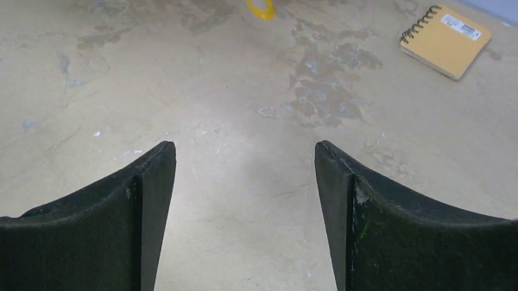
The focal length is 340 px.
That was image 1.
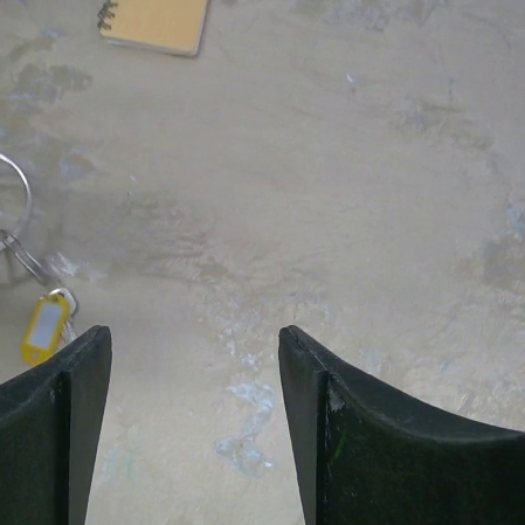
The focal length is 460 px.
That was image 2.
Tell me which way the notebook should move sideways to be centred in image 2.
right

